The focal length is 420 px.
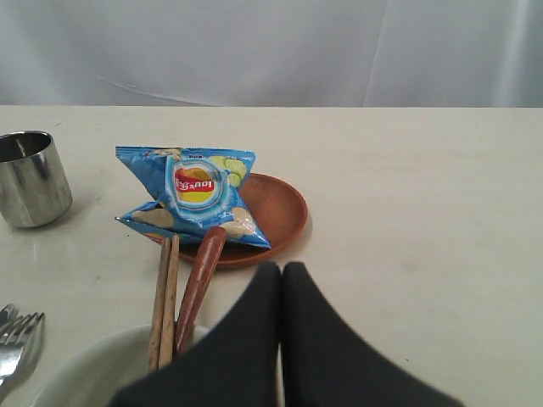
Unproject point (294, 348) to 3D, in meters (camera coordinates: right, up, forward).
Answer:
(0.004, -0.030, 0.078)

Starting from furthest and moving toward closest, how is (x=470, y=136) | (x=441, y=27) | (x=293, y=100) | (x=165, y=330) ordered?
(x=293, y=100)
(x=441, y=27)
(x=470, y=136)
(x=165, y=330)

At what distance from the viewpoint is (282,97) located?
3.286ft

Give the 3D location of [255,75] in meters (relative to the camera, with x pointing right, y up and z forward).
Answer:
(-0.035, 0.261, 0.975)

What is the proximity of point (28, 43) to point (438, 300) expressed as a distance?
100.1 centimetres

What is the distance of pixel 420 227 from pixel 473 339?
131 millimetres

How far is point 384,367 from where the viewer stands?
0.07 metres

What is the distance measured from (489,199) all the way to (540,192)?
2.53 inches

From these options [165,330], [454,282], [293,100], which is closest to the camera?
[165,330]

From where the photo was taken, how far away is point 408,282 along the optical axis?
35.8 cm

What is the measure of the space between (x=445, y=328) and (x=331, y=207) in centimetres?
17.1

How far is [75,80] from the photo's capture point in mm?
995

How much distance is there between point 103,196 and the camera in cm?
47.6

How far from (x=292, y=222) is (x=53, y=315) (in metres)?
0.22

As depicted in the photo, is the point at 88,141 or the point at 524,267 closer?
the point at 524,267

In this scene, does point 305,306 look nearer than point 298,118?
Yes

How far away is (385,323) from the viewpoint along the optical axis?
323mm

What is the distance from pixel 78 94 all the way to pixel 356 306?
0.92 metres

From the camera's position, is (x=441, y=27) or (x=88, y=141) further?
(x=441, y=27)

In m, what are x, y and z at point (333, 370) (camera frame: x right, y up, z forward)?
(0.010, -0.028, 0.065)

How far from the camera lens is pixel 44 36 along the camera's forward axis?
3.057 feet

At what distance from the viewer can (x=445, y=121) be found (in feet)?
2.08

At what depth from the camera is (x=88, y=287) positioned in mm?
360
